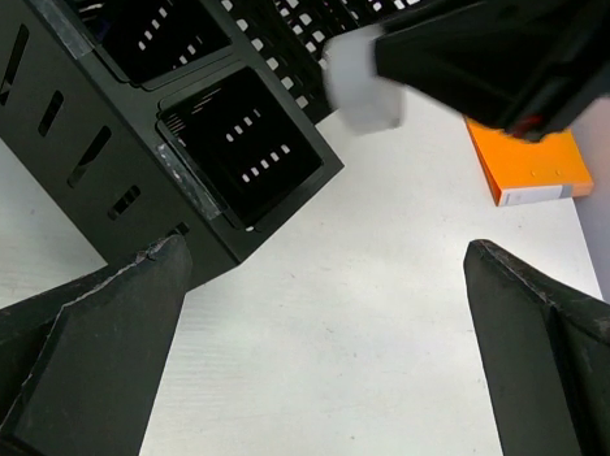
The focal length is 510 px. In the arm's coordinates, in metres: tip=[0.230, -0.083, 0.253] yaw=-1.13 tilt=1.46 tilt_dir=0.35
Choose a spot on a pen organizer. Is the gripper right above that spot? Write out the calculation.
Pen organizer: at (160, 130)
Going straight down, the gripper lands at: (79, 374)
Gap right in the picture ≈ -0.023 m (measured parallel to the ground, though from here the point appears right of the landing spot)
Gap up in the picture ≈ 0.094 m
Picture right, in the arm's axes = (cos(yaw), sin(yaw)) = (cos(-1.13), sin(-1.13)) = (0.427, -0.904)
Picture up, in the arm's axes = (-sin(yaw), cos(yaw)) = (0.904, 0.427)
Move = gap right × picture right + gap up × picture up = -0.023 × (0.427, -0.904) + 0.094 × (0.904, 0.427) = (0.075, 0.061) m
Target = tip + move = (0.230, -0.083) + (0.075, 0.061) = (0.305, -0.022) m
Distance to move = √(0.075² + 0.061²) = 0.097 m
Lined up (within 0.02 m)? 0.097 ≥ 0.02, so no
